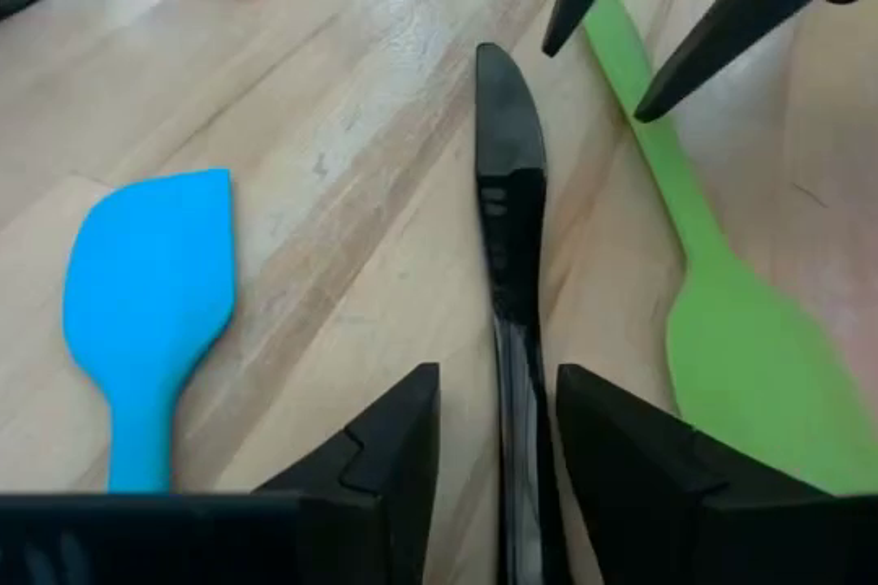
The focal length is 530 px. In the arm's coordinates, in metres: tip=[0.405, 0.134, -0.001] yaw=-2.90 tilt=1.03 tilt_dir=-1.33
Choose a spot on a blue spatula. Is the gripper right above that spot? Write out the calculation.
Blue spatula: pixel (150, 301)
Going straight down, the gripper lands at: (495, 384)
Error right in the image ≈ -0.074 m
Error up in the image ≈ 0.016 m
Image right, in the arm's axes = (cos(yaw), sin(yaw)) = (cos(-2.90), sin(-2.90)) = (-0.971, -0.239)
Image up, in the arm's axes = (-sin(yaw), cos(yaw)) = (0.239, -0.971)
Move = error right × image right + error up × image up = -0.074 × (-0.971, -0.239) + 0.016 × (0.239, -0.971) = (0.076, 0.002) m
New position = tip + move = (0.405, 0.134) + (0.076, 0.002) = (0.481, 0.136) m
Distance to move = √(0.076² + 0.002²) = 0.076 m
Lined up (within 0.02 m)? 0.076 ≥ 0.02, so no
